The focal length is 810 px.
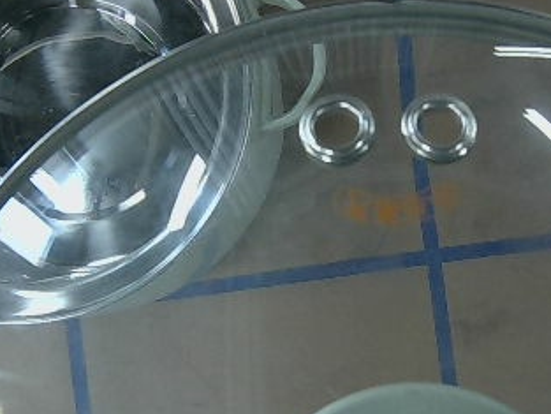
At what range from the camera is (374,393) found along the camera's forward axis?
15.5 centimetres

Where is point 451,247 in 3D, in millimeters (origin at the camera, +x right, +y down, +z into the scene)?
(106, 24, 484)

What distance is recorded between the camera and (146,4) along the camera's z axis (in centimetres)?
49.9

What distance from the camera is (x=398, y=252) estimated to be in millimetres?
494

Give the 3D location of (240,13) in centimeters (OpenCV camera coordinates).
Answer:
(-1.7, -9.9, 42.2)

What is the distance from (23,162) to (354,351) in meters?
0.31

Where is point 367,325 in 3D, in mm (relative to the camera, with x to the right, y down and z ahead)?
(55, 72, 490)

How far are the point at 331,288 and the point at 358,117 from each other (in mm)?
271

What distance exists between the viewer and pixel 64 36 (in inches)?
20.35

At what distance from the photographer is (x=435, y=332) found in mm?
495

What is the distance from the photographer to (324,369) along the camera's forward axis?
0.49 meters

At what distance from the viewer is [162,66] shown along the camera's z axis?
0.685ft

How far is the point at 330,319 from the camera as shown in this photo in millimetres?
485

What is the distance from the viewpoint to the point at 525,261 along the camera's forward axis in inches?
18.23

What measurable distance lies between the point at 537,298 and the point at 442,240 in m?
0.07
